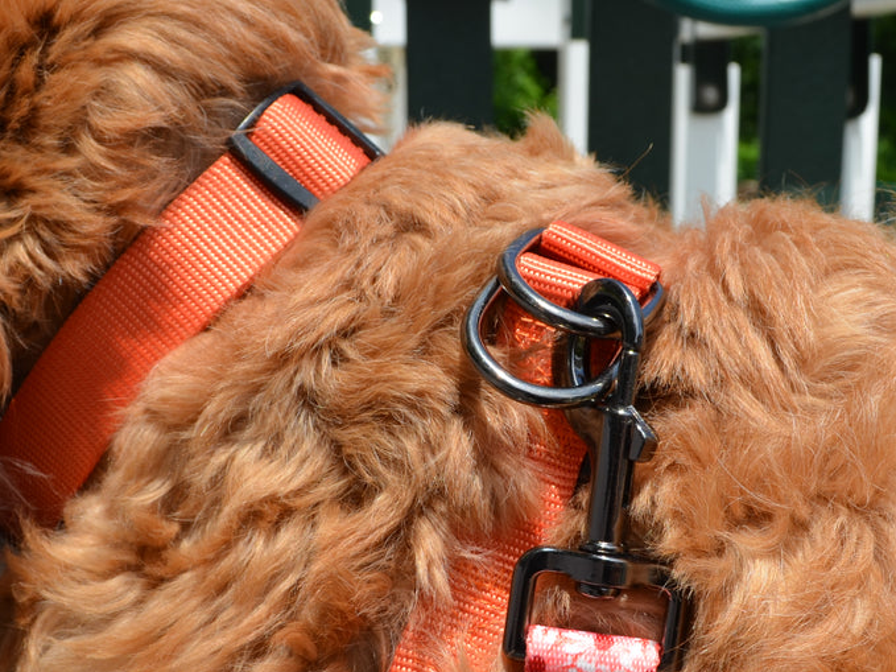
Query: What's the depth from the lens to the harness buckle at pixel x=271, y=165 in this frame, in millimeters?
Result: From the lens, the harness buckle at pixel x=271, y=165 is about 322 mm away.
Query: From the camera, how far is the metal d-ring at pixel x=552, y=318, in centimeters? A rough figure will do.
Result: The camera sees the metal d-ring at pixel x=552, y=318 at a depth of 28 cm.
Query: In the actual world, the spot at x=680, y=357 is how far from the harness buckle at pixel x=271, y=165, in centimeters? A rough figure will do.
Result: The segment joining the spot at x=680, y=357 and the harness buckle at pixel x=271, y=165 has a length of 10 cm.
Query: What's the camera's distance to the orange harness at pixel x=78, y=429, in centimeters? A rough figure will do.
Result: Relative to the camera, the orange harness at pixel x=78, y=429 sits at a depth of 32 cm.
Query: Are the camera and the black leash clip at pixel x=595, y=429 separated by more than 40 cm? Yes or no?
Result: no
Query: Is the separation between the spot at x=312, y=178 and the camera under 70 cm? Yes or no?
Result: yes
